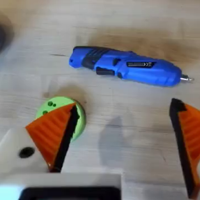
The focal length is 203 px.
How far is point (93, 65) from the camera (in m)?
0.379
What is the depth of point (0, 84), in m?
0.425
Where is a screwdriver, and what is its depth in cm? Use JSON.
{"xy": [125, 66], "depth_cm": 36.3}
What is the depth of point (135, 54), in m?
0.377
